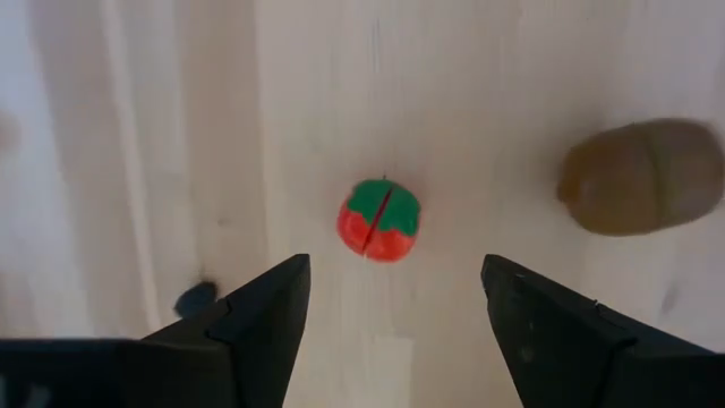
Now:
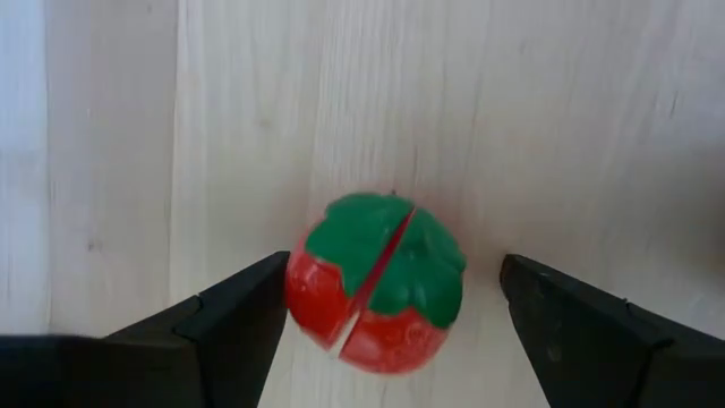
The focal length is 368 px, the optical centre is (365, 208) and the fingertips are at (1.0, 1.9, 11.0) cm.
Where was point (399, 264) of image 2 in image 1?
[388, 213]
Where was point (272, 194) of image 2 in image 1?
[321, 183]
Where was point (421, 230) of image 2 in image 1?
[398, 197]
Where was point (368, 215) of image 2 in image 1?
[373, 191]
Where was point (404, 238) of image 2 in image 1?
[390, 201]
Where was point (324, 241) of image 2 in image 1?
[354, 204]
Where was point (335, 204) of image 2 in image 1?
[356, 185]
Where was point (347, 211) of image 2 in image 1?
[363, 189]
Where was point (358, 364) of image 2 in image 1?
[377, 258]
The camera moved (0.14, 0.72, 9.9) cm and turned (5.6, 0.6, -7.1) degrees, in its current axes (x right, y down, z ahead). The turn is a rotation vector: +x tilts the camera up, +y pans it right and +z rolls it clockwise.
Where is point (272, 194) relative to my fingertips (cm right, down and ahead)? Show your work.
In image 1: (321, 183)
Lens distortion: small
Corrected for the turn = (321, 183) rotated by (-5.6, -0.6, 7.1) degrees = (318, 213)
Disparity in x = 318 - 272 = 46 px
Pixels from centre = 318 - 365 = -47 px
Depth = (focal length * move right - pixels from centre * move ahead) / disparity = (368 * 0.14 - (-47) * 9.9) / 46 = (51.52 - (-465.3)) / 46 = 516.82 / 46 = 11.2 cm
Right of the camera = (x - centre x) * depth / focal length = (272 - 365) * 11.2 / 368 = -2.8 cm
Down from the camera = (y - centre y) * depth / focal length = (194 - 208) * 11.2 / 368 = -0.4 cm
From the fingertips = (right, down, depth) - fingertips = (-2.8, -0.4, 11.2) - (1.0, 1.9, 11.0) = (-3.8, -2.3, 0.2) cm
Between the fingers? no
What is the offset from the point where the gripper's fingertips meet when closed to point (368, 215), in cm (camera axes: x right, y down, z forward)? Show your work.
In image 1: (373, 191)
Lens distortion: small, but the shift is too small to rely on once the turn is undone
Depth by eye: about 9.3 cm
Right of the camera = (x - centre x) * depth / focal length = (368 - 365) * 9.3 / 368 = 0.1 cm
Down from the camera = (y - centre y) * depth / focal length = (215 - 208) * 9.3 / 368 = 0.2 cm
From the fingertips = (right, down, depth) - fingertips = (0.1, 0.2, 9.3) - (1.0, 1.9, 11.0) = (-0.9, -1.7, -1.7) cm
Between the fingers? no
